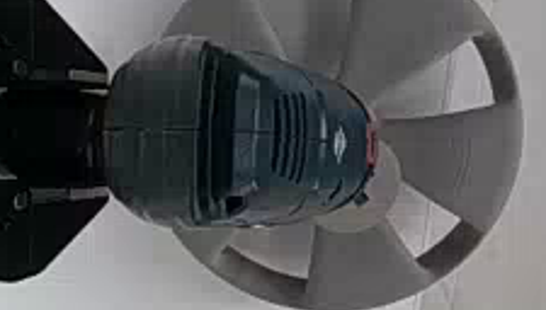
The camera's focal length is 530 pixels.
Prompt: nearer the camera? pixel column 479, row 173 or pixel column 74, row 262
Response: pixel column 479, row 173

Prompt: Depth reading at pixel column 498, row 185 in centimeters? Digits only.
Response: 37.0

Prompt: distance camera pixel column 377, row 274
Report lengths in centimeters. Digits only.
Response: 40.4

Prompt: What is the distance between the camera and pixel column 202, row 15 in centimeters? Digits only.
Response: 36.8

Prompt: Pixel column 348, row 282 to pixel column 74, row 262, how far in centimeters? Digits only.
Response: 23.9

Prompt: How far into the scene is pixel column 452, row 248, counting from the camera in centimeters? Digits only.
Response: 40.9

